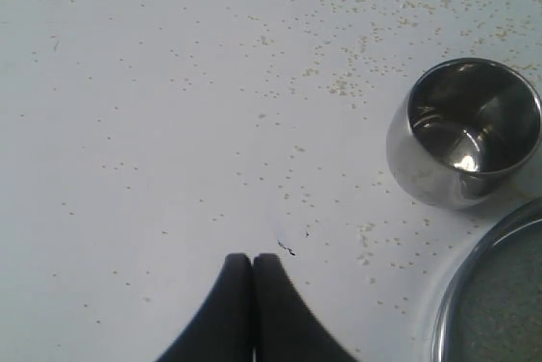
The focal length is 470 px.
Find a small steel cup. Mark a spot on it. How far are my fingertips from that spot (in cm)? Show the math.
Where the fingertips would meet: at (251, 288), depth ≈ 12.0 cm
Small steel cup: at (467, 126), depth ≈ 30.4 cm
Ahead = object depth - fingertip depth = 30.4 - 12.0 = 18.4 cm
Right of the fingertips ≈ 14.0 cm
Down from the fingertips ≈ -5.5 cm
Total distance = sqrt(ahead^2 + right^2 + down^2) = sqrt(18.4^2 + 14.0^2 + (-5.5)^2) = 23.8 cm
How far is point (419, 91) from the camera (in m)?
0.265
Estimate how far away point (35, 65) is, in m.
0.390
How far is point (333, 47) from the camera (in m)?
0.359
